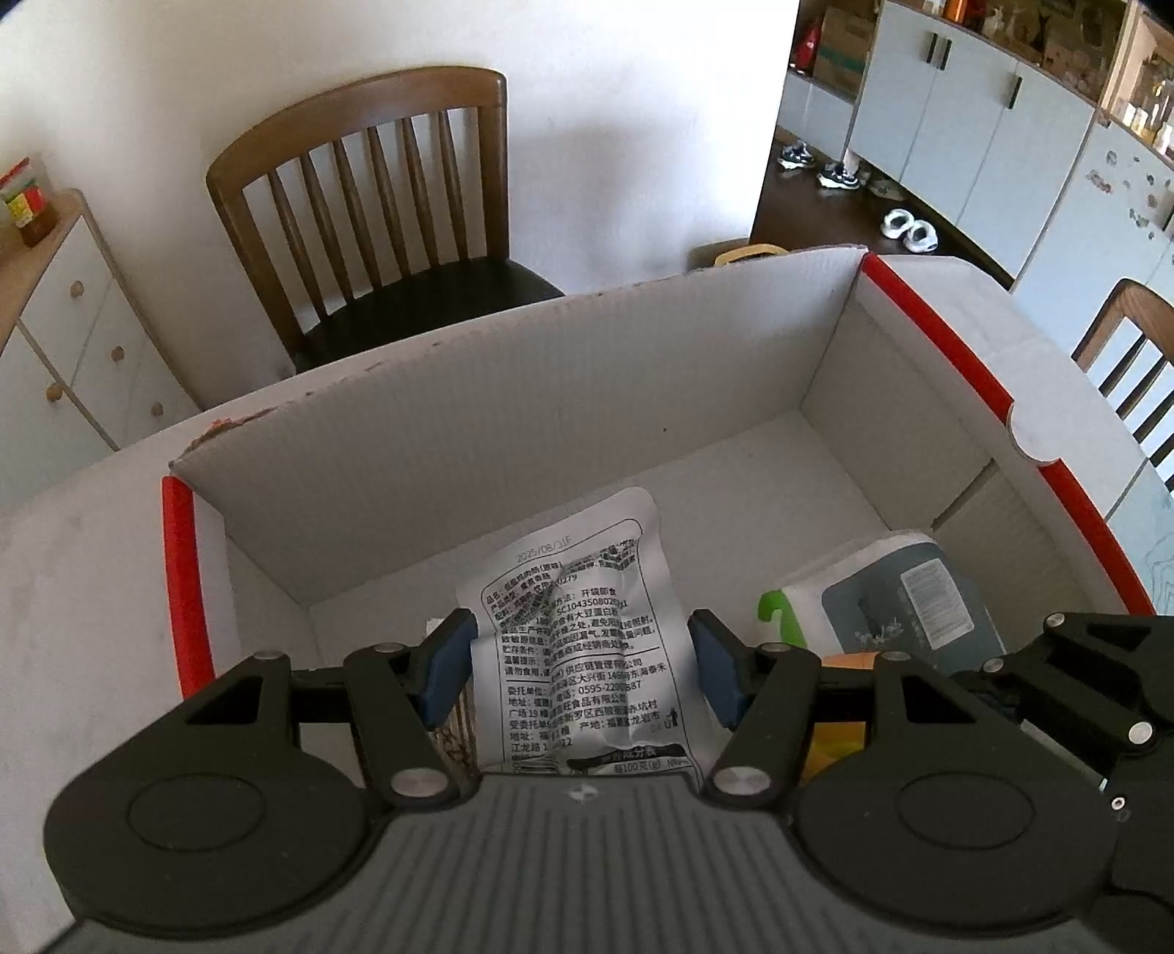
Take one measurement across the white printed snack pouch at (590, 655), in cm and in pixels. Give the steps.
Physical size ≈ 5.6 cm
Endpoints: (474, 690), (686, 628)
Apparent size = sqrt((686 - 474)^2 + (690 - 628)^2) = 221 px
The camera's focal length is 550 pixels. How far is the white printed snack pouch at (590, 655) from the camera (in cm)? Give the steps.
Distance from the camera = focal length * physical size / apparent size = 550 * 5.6 / 221 = 13.9 cm
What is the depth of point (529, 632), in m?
0.14
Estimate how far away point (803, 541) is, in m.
0.24
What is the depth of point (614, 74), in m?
0.74
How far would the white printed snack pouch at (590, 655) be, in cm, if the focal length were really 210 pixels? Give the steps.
Distance from the camera = focal length * physical size / apparent size = 210 * 5.6 / 221 = 5.3 cm
